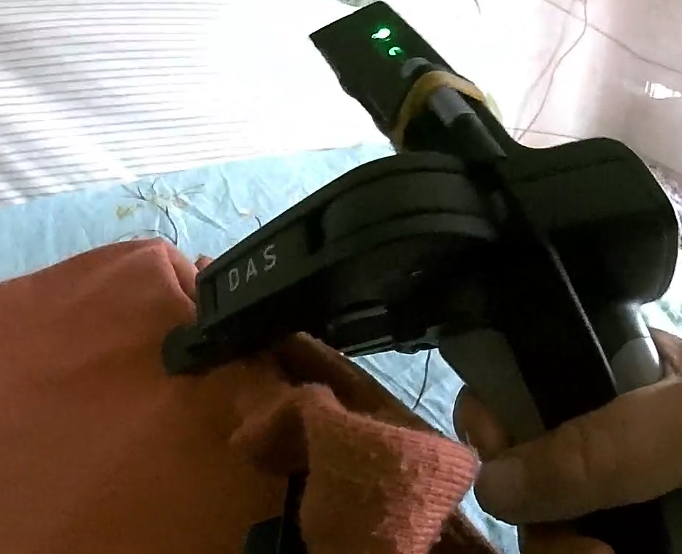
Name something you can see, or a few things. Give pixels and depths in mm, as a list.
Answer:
- striped pillow (8,98): 326 mm

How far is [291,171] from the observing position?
47.5 centimetres

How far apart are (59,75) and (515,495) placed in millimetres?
489

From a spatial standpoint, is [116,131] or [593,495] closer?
[593,495]

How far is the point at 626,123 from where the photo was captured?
56.40 inches

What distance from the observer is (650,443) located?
65 millimetres

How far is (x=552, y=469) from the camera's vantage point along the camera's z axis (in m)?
0.08

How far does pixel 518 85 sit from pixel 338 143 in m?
0.66

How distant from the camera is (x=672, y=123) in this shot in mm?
1300

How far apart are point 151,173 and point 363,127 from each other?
11.15 inches

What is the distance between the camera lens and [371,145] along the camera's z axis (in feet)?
1.91

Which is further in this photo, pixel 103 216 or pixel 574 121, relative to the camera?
pixel 574 121

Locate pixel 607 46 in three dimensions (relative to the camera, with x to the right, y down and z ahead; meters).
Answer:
(0.868, -0.822, 1.161)

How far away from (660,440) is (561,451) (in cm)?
2.1

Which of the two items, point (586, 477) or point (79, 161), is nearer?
point (586, 477)

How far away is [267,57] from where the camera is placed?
0.49 m

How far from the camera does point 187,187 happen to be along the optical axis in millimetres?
422

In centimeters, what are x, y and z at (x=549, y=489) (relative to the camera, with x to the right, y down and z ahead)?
(4.3, 4.1, 7.5)
